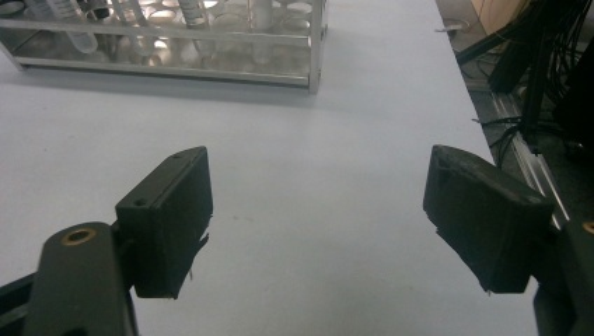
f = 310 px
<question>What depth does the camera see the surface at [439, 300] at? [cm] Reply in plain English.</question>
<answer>Somewhere near 13.1 cm.</answer>
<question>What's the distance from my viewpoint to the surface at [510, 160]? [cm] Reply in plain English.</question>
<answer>The camera is 111.6 cm from the surface at [510, 160].</answer>
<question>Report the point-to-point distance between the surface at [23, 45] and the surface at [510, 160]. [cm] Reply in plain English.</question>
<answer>About 133.5 cm, straight-line.</answer>
